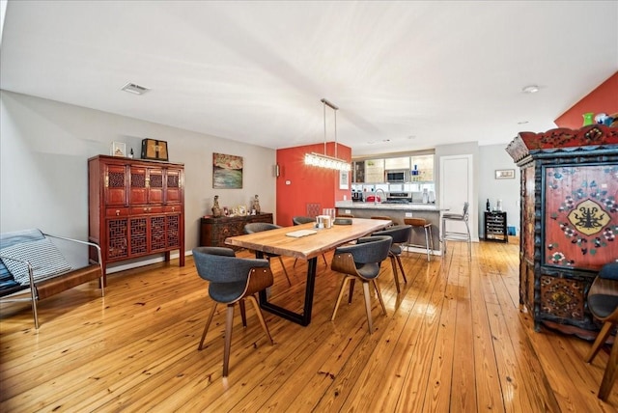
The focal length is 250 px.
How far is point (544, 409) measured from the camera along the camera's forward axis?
1420 mm

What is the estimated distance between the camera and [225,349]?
5.55ft

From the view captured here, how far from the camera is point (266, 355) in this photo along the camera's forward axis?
75.2 inches

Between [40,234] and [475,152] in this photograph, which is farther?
[475,152]

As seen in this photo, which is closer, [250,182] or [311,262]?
[311,262]

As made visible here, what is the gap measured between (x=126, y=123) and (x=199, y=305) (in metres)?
3.13

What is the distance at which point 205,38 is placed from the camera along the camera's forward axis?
6.57 ft

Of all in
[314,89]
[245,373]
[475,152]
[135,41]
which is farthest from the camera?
[475,152]

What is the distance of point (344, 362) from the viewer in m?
1.83

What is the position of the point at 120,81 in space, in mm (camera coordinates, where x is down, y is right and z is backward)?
(-1361, -2054, -2754)

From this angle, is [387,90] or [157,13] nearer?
[157,13]

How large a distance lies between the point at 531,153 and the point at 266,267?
95.1 inches

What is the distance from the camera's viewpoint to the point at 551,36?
77.1 inches

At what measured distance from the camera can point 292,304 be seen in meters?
2.79

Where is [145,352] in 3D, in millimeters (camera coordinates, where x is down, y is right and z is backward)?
(1134, -1268, -1961)

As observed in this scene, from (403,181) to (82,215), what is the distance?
7092 millimetres

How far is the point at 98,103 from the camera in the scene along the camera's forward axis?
340 centimetres

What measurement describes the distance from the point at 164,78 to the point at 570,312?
4.33 m

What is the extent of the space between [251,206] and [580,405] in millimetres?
5616

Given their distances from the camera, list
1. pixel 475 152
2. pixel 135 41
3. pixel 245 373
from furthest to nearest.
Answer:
pixel 475 152 > pixel 135 41 > pixel 245 373

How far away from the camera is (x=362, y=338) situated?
83.6 inches

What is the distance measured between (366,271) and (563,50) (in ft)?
8.33

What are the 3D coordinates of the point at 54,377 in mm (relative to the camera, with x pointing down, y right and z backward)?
(1151, -1709, -1699)
